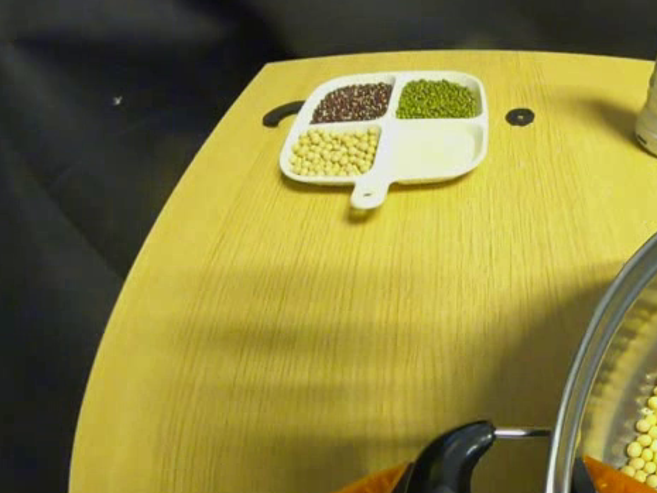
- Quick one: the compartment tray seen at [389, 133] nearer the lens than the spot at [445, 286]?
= no
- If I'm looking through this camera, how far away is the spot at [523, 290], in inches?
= 9.4
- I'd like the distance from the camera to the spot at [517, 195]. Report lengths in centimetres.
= 29.0
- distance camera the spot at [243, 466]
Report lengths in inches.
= 8.3
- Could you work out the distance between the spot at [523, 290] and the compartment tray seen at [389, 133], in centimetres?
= 17.3
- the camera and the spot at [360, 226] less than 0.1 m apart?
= no
